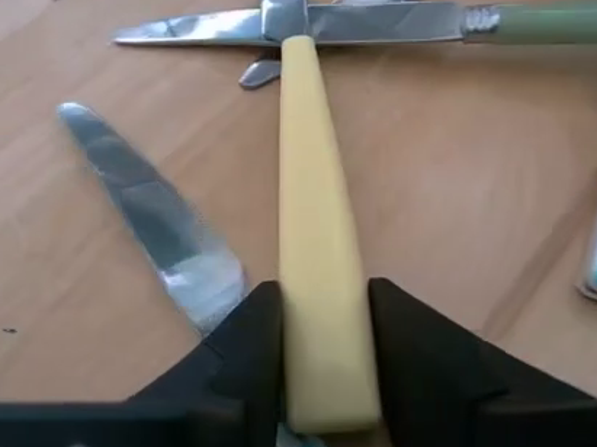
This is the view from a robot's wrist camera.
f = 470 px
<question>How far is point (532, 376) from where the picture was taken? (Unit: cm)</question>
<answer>roughly 6.4 centimeters</answer>
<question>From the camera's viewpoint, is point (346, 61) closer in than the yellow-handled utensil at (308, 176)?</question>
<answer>no</answer>
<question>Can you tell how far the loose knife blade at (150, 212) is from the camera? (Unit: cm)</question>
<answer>roughly 11.0 centimeters</answer>
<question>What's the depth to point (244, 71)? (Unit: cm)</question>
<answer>roughly 13.3 centimeters</answer>
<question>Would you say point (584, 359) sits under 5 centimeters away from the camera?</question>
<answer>no</answer>
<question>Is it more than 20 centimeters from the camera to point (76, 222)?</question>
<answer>no</answer>
